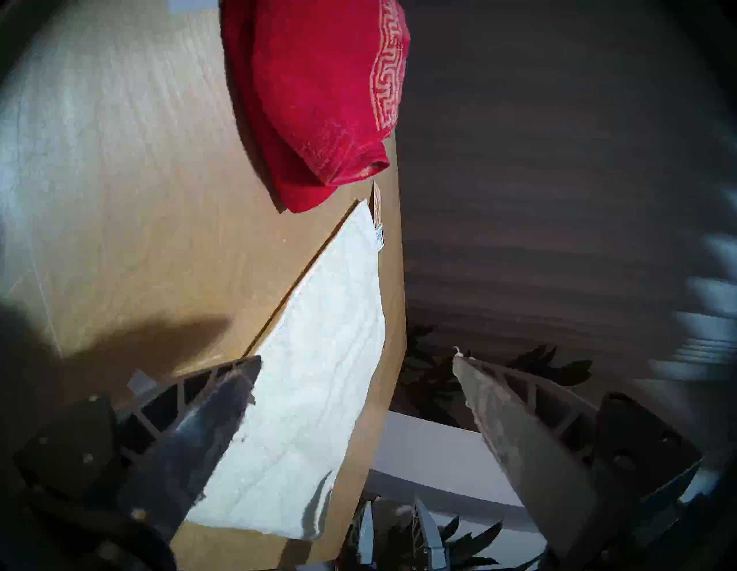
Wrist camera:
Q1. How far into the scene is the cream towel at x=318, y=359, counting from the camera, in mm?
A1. Approximately 286 mm.

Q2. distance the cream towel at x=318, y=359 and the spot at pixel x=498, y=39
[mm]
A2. Approximately 986 mm.

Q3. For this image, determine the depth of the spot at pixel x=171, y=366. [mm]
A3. Approximately 144 mm.

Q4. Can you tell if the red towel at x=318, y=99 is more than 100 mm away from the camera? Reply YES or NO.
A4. YES.

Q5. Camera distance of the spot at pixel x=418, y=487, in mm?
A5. Approximately 809 mm.

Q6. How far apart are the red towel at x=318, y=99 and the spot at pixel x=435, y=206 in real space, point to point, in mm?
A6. Approximately 993 mm.

